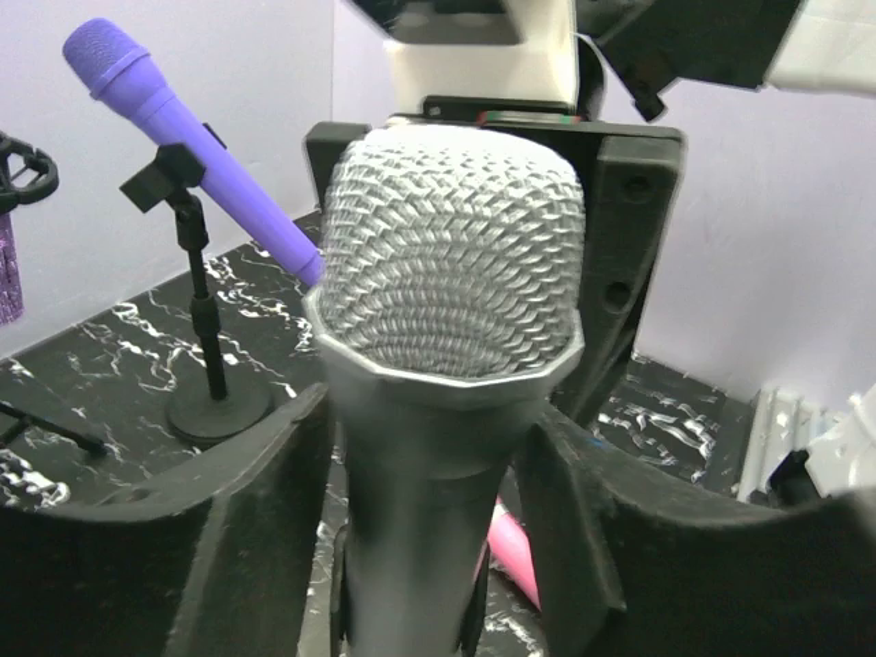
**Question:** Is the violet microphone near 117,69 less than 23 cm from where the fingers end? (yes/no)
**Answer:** No

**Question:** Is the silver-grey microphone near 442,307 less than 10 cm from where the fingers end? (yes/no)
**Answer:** Yes

